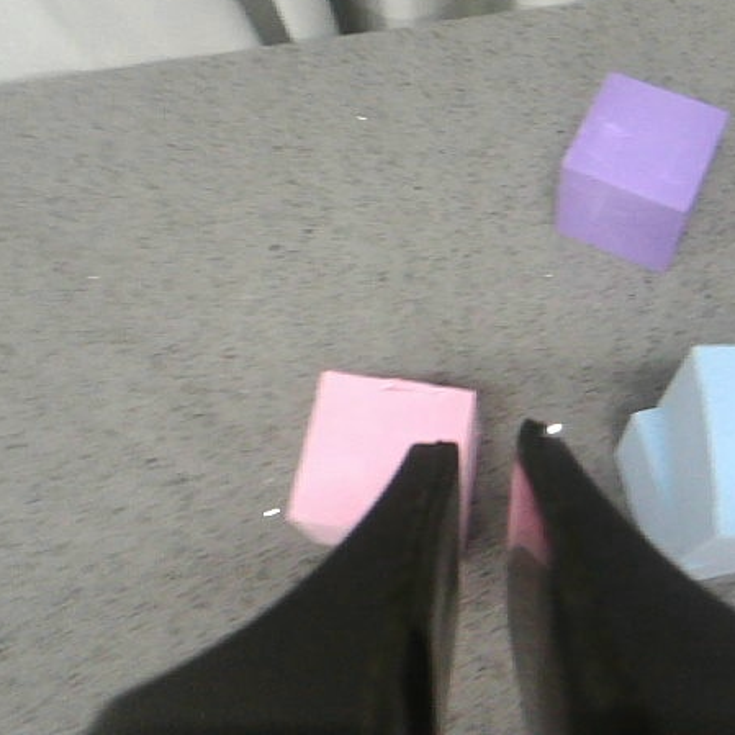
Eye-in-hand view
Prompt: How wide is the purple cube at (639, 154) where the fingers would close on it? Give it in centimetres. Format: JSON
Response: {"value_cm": 5.9}

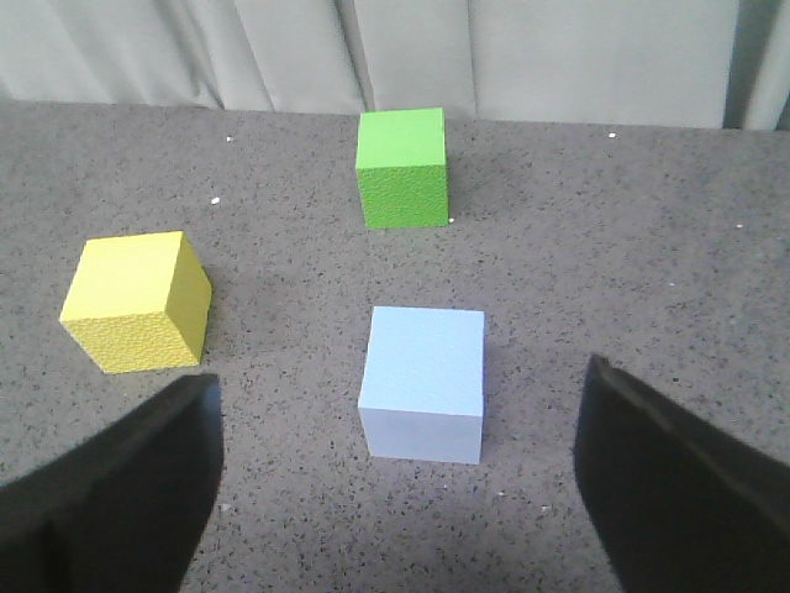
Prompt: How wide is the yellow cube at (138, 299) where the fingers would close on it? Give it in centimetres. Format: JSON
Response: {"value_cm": 8.7}

